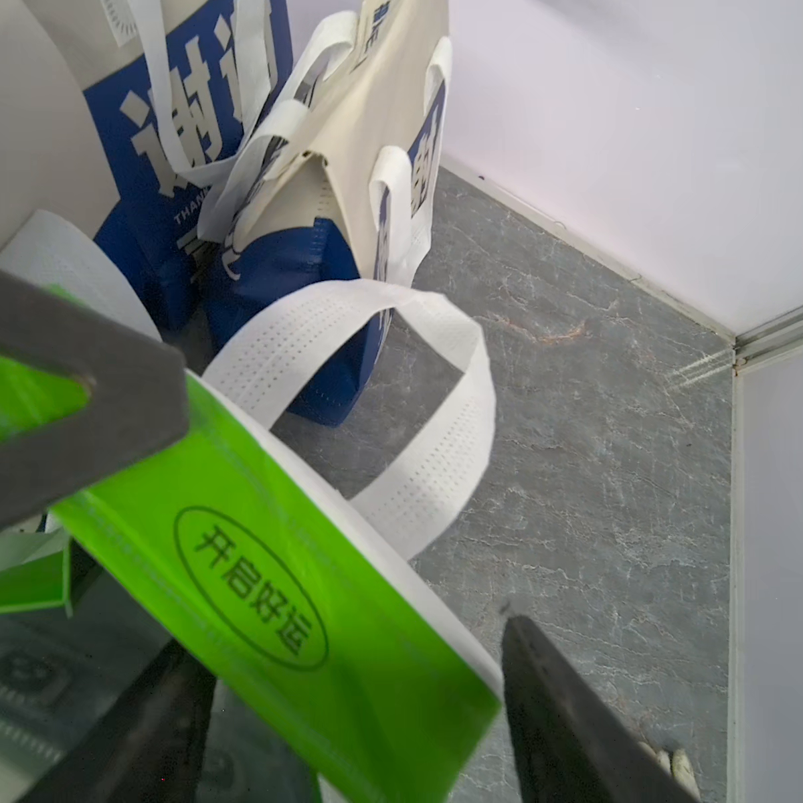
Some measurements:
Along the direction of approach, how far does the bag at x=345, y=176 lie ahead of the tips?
131 millimetres along the approach axis.
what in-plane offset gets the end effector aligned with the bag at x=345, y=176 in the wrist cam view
Translate 6 millimetres left and 79 millimetres up.
